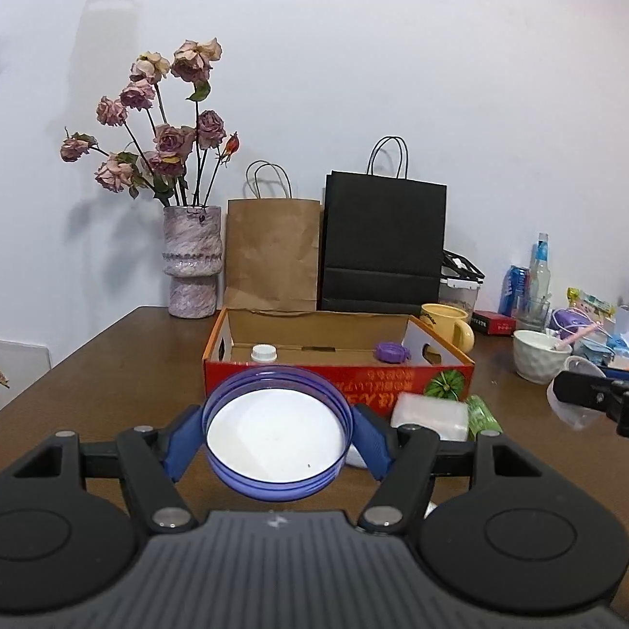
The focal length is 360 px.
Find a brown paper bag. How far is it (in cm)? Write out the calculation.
Pixel: (271, 249)
Edge pixels: (226, 233), (318, 239)
Span in pixels = sqrt((318 - 226)^2 + (239 - 233)^2) = 92 px
True span: about 20.6 cm
Distance from the camera = focal length * true span / span in pixels = 360 * 20.6 / 92 = 80.6 cm
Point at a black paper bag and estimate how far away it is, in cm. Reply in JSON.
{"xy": [383, 226], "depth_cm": 69.5}
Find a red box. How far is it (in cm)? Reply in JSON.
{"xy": [330, 343], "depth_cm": 62.2}
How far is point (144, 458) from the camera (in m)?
0.083
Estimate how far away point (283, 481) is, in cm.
13.3
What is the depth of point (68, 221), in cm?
82.4
